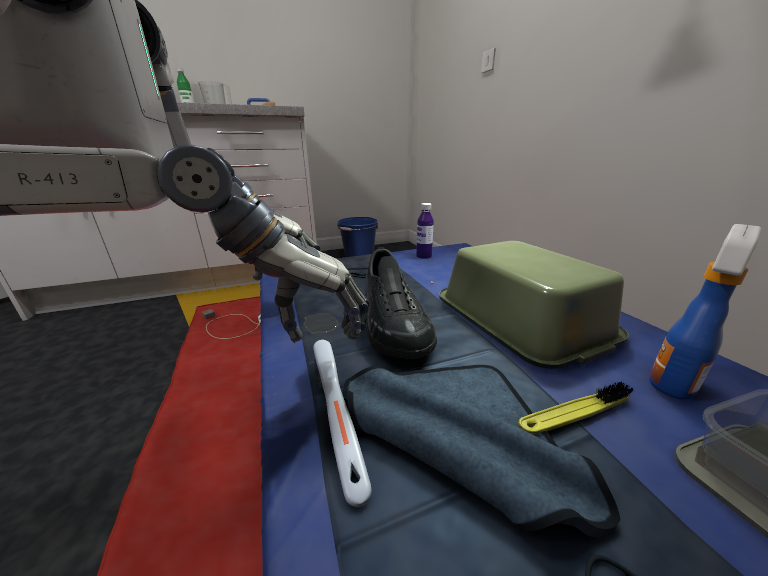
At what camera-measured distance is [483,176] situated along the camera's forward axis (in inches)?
64.31

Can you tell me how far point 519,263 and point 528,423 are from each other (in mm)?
299

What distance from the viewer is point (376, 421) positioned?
1.161 feet

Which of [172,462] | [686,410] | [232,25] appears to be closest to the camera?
[686,410]

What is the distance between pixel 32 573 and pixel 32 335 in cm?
119.0

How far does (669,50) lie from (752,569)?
117.2 cm

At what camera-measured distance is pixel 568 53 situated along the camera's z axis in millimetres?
1106

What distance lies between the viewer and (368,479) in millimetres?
308

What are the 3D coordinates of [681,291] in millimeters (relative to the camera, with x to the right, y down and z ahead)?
(877, 10, 900)

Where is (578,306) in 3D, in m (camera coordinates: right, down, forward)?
(0.300, 0.029, 0.472)

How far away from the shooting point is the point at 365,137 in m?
2.204

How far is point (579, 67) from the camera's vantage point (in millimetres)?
1077

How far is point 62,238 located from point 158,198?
1678mm

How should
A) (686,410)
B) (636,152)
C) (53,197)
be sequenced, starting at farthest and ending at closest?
(636,152)
(686,410)
(53,197)

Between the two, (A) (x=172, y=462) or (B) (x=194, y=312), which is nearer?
(A) (x=172, y=462)

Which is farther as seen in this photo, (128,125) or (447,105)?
(447,105)

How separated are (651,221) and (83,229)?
2.238 metres

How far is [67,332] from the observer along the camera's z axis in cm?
133.9

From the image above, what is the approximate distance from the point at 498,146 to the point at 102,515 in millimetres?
1865

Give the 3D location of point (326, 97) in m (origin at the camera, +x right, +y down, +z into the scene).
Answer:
(-0.381, -1.263, 2.024)

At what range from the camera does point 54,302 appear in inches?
59.33

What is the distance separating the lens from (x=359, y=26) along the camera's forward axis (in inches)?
76.35

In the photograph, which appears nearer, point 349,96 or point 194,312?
point 194,312
